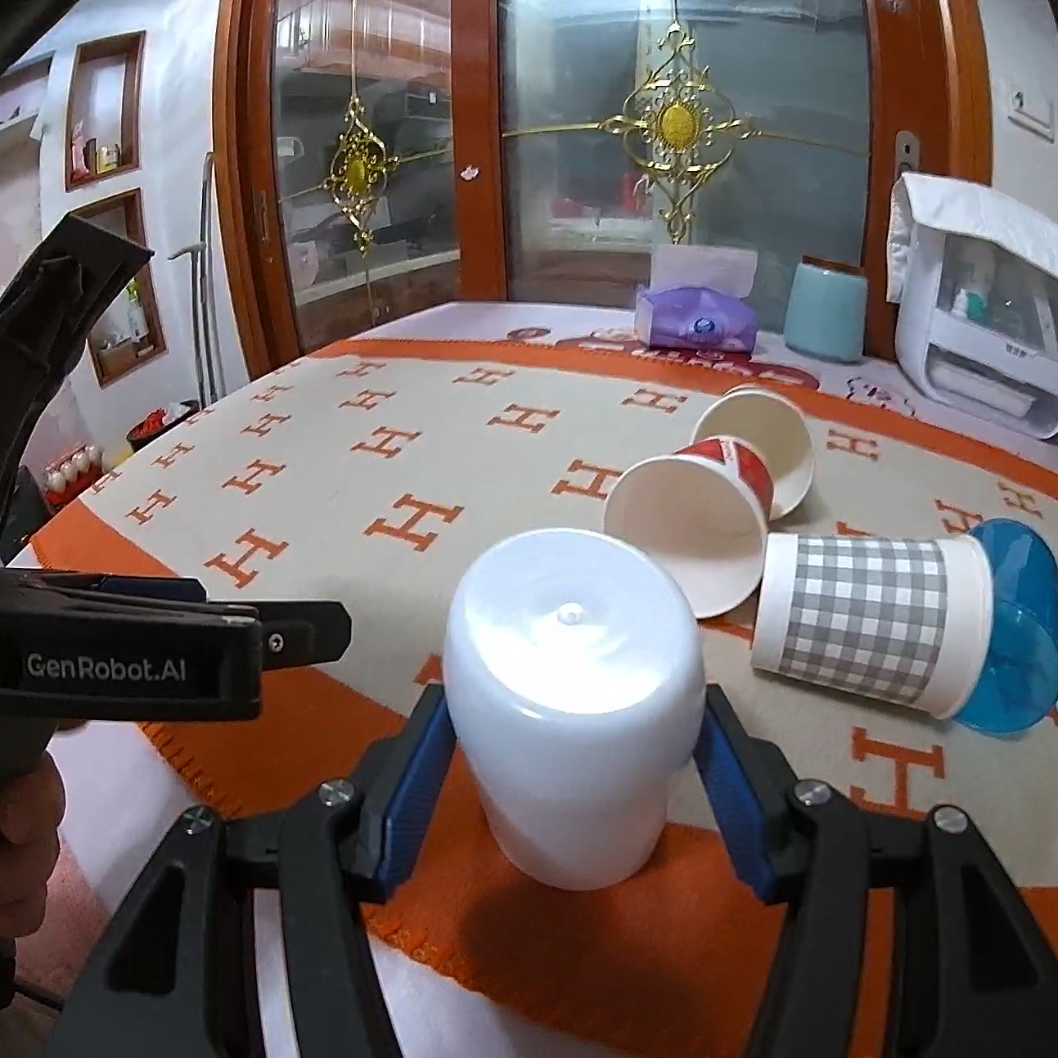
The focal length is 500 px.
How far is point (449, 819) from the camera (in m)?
0.146
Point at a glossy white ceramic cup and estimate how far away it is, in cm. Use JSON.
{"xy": [572, 651], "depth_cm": 9.1}
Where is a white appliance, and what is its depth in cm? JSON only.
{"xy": [959, 338], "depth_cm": 40.2}
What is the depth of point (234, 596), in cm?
22.6
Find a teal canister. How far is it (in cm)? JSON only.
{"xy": [826, 300], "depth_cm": 50.3}
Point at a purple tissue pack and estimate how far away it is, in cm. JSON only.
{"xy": [695, 319], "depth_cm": 52.0}
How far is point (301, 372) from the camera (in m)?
0.535
